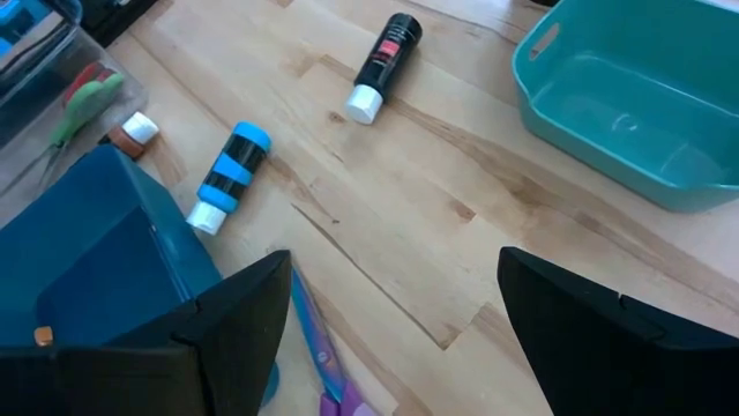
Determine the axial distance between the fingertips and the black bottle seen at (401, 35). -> 10.0 inches
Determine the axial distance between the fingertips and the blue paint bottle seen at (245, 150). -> 8.8 inches
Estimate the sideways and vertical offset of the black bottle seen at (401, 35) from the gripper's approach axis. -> 0.7 inches right and 3.1 inches up
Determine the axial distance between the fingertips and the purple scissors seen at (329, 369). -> 3.9 inches
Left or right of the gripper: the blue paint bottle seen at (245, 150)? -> left
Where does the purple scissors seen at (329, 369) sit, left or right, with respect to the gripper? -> left
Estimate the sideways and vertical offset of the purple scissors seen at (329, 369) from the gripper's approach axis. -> 1.4 inches left and 5.3 inches down
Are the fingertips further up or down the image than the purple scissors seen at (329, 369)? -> up
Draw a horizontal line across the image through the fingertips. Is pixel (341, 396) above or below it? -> below
